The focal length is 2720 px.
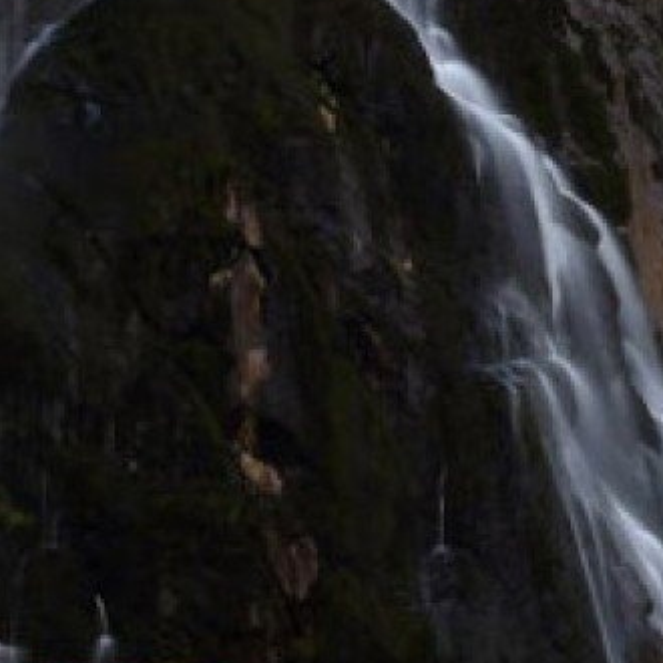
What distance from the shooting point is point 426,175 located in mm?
30914

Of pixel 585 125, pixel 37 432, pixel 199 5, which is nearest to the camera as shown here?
pixel 37 432

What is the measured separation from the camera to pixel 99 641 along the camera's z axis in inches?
989

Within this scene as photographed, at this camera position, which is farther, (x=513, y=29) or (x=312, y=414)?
(x=513, y=29)

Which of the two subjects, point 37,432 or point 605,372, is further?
point 605,372

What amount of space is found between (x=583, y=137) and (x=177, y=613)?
12.9 m

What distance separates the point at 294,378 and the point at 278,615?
273 cm

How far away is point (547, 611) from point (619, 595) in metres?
1.55

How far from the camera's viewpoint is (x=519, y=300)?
31293 mm

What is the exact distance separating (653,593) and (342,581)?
15.8ft

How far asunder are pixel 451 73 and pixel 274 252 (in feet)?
23.4

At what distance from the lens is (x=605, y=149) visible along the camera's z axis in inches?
1445

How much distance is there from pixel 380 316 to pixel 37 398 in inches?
176

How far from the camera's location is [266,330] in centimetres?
2771

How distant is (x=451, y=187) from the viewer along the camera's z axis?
103 ft

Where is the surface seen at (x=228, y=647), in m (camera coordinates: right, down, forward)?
(-0.97, 2.98, 25.57)

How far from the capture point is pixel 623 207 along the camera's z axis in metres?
36.2

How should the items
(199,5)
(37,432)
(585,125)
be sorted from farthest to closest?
(585,125) → (199,5) → (37,432)

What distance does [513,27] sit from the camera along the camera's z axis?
3668 cm

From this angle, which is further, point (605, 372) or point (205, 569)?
point (605, 372)

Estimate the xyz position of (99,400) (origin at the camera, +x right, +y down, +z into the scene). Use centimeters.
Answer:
(-223, 67, 2621)

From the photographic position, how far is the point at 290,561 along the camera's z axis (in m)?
26.4

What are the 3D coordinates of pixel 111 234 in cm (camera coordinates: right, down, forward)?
(-221, -98, 2747)
